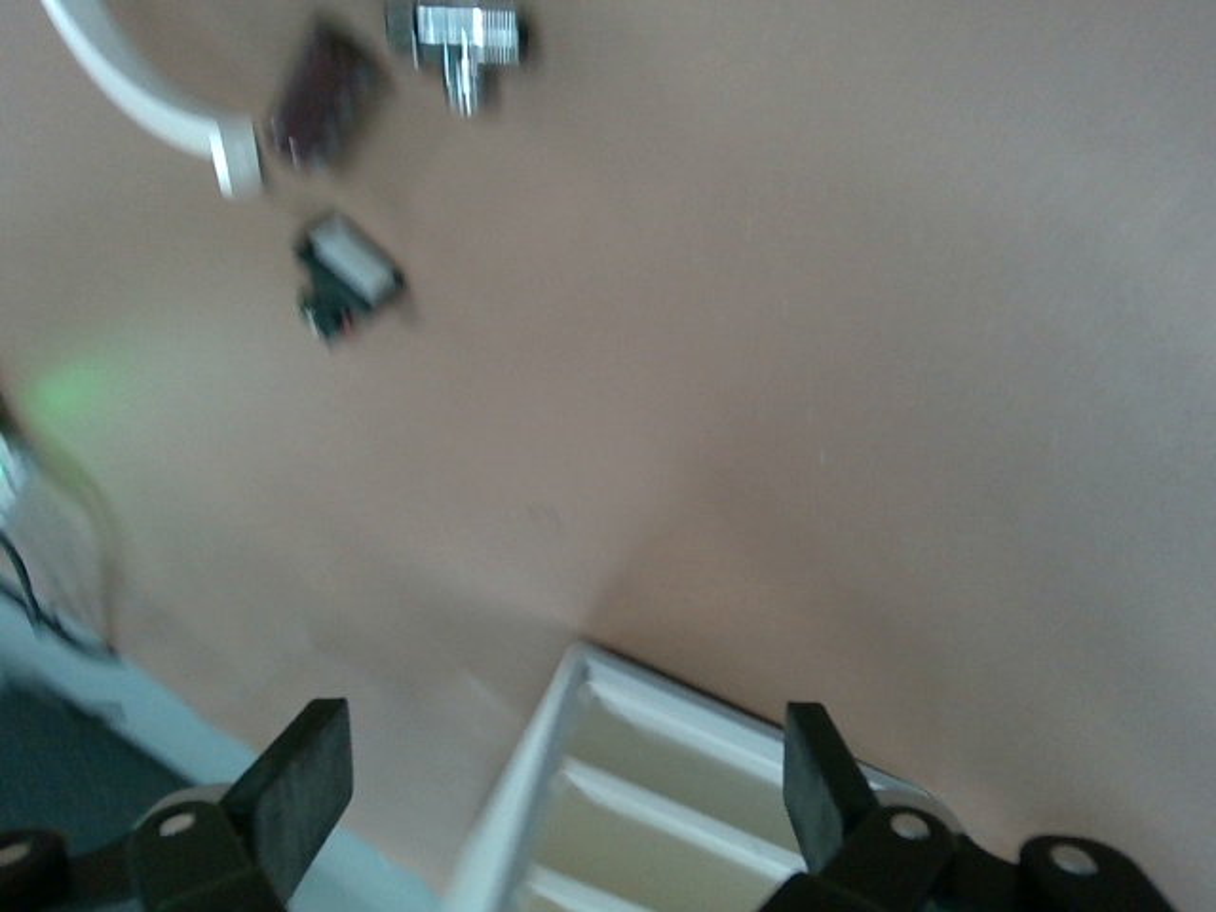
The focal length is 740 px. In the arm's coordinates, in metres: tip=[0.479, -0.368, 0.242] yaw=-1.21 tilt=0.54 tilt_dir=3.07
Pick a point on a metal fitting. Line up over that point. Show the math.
Metal fitting: pixel (462, 38)
Spot straight below the gripper: (710, 324)
Gap right in the picture ≈ -0.106 m
Gap up in the picture ≈ 0.128 m
Picture right, in the arm's axes = (cos(yaw), sin(yaw)) = (cos(-1.21), sin(-1.21)) = (0.353, -0.936)
Picture up, in the arm's axes = (-sin(yaw), cos(yaw)) = (0.936, 0.353)
Move = gap right * picture right + gap up * picture up = -0.106 * (0.353, -0.936) + 0.128 * (0.936, 0.353) = (0.082, 0.144) m
Target = tip + move = (0.479, -0.368) + (0.082, 0.144) = (0.561, -0.224) m
Distance to move = sqrt(0.082^2 + 0.144^2) = 0.166 m
Lined up before moving (within 0.02 m)? 0.166 >= 0.02, so no
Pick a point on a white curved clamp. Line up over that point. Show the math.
White curved clamp: pixel (192, 124)
Spot straight below the gripper: (710, 324)
Gap right in the picture ≈ -0.253 m
Gap up in the picture ≈ 0.093 m
Picture right, in the arm's axes = (cos(yaw), sin(yaw)) = (cos(-1.21), sin(-1.21)) = (0.353, -0.936)
Picture up, in the arm's axes = (-sin(yaw), cos(yaw)) = (0.936, 0.353)
Move = gap right * picture right + gap up * picture up = -0.253 * (0.353, -0.936) + 0.093 * (0.936, 0.353) = (-0.002, 0.270) m
Target = tip + move = (0.479, -0.368) + (-0.002, 0.270) = (0.477, -0.098) m
Distance to move = sqrt((-0.002)^2 + 0.270^2) = 0.270 m
Lined up before moving (within 0.02 m)? 0.270 >= 0.02, so no
